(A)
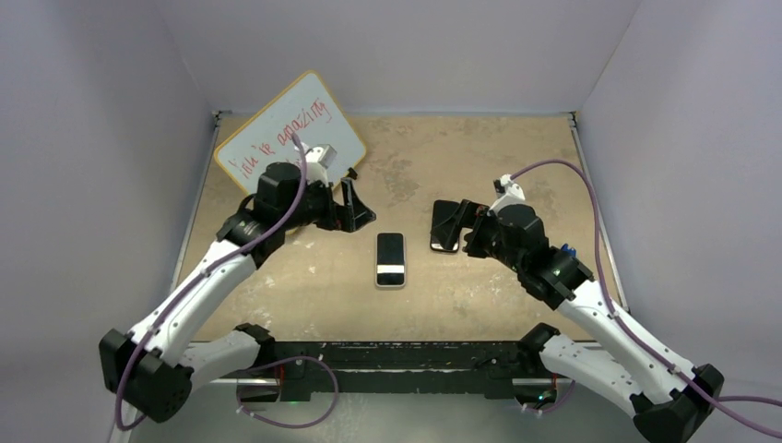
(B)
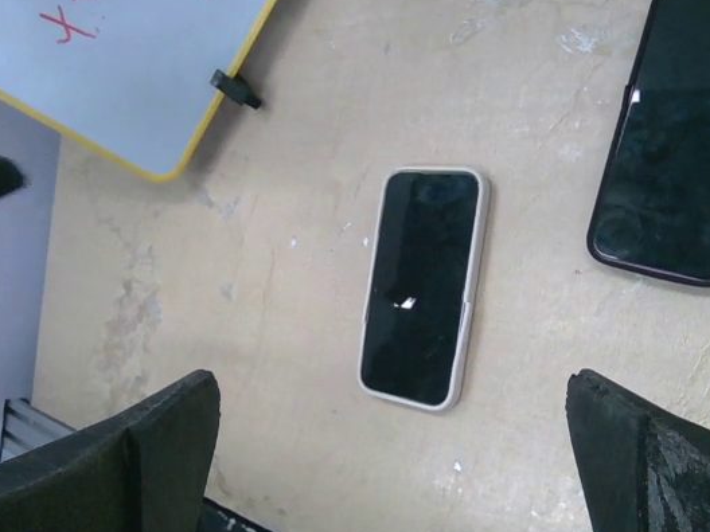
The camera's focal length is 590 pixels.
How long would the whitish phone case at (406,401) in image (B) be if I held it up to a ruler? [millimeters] 152 millimeters.
